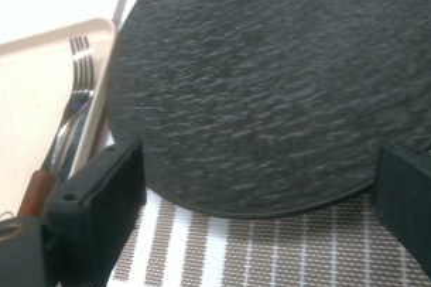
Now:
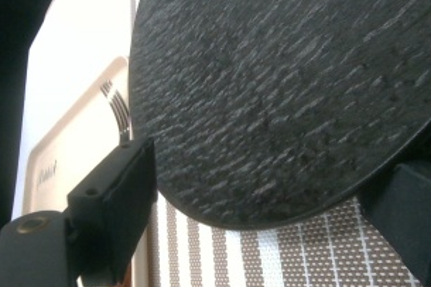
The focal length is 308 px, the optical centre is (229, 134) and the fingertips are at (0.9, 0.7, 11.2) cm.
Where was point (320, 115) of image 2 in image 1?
[304, 144]
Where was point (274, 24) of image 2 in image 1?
[280, 61]
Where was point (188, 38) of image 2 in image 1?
[191, 36]
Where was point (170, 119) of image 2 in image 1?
[151, 100]
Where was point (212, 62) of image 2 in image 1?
[210, 67]
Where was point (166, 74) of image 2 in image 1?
[157, 57]
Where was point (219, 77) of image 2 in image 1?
[214, 82]
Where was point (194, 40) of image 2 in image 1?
[197, 40]
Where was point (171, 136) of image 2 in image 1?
[148, 115]
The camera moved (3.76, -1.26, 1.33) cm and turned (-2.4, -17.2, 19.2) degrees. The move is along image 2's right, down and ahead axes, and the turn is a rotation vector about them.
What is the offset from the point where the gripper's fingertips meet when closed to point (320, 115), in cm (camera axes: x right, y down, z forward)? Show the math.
In image 1: (304, 144)
Lens distortion: small
Without the rotation = (304, 144) rotated by (2.4, 17.2, -19.2) degrees = (408, 86)
Parallax in x = 408 - 320 = 88 px
Pixels from centre = 408 - 229 = 179 px
Depth = (focal length * move right - pixels from centre * move ahead) / parallax = (308 * 3.76 - 179 * 1.33) / 88 = (1158.08 - 238.07) / 88 = 920.01 / 88 = 10.5 cm
Right of the camera = (x - centre x) * depth / focal length = (320 - 229) * 10.5 / 308 = 3.1 cm
Down from the camera = (y - centre y) * depth / focal length = (115 - 134) * 10.5 / 308 = -0.6 cm
From the fingertips = (right, down, depth) - fingertips = (3.1, -0.6, 10.5) - (0.9, 0.7, 11.2) = (2.2, -1.3, -0.7) cm
Between the fingers? maybe
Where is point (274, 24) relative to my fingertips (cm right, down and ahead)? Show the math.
In image 1: (280, 61)
Lens distortion: small
Without the rotation = (280, 61) rotated by (2.4, 17.2, -19.2) degrees = (349, 10)
Parallax in x = 349 - 274 = 75 px
Pixels from centre = 349 - 229 = 120 px
Depth = (focal length * move right - pixels from centre * move ahead) / parallax = (308 * 3.76 - 120 * 1.33) / 75 = (1158.08 - 159.6) / 75 = 998.48 / 75 = 13.3 cm
Right of the camera = (x - centre x) * depth / focal length = (274 - 229) * 13.3 / 308 = 1.9 cm
Down from the camera = (y - centre y) * depth / focal length = (24 - 134) * 13.3 / 308 = -4.8 cm
From the fingertips = (right, down, depth) - fingertips = (1.9, -4.8, 13.3) - (0.9, 0.7, 11.2) = (1.0, -5.5, 2.1) cm
Between the fingers? no
